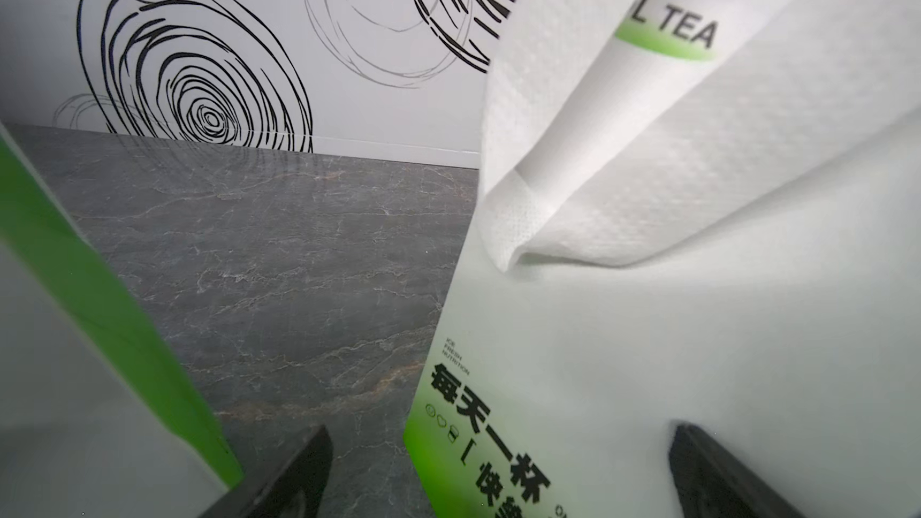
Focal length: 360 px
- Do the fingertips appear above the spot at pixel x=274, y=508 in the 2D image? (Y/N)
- Y.
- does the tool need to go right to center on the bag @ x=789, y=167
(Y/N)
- Y.
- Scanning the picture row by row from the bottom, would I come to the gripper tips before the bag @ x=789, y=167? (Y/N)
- Y.
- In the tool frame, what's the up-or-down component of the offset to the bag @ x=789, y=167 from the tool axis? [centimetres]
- 6.9 cm up.
